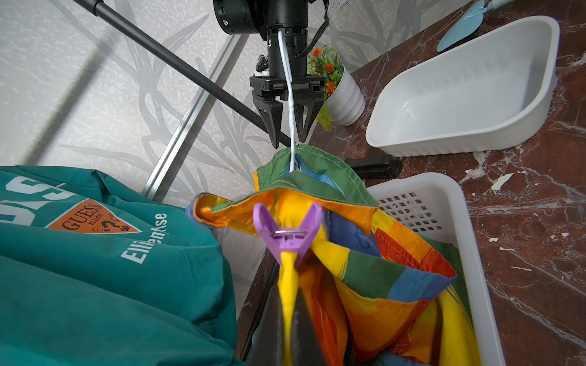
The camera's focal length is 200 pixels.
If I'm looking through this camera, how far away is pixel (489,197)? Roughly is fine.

It's 27 centimetres away.

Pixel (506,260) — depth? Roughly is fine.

I'd say 24 centimetres.

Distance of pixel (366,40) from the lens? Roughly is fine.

Close to 68 centimetres.

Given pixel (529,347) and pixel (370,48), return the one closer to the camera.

Pixel (529,347), by the look of it.

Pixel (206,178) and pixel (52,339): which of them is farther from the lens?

Pixel (206,178) is more distant.

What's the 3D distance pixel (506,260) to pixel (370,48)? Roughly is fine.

I'd say 68 centimetres.

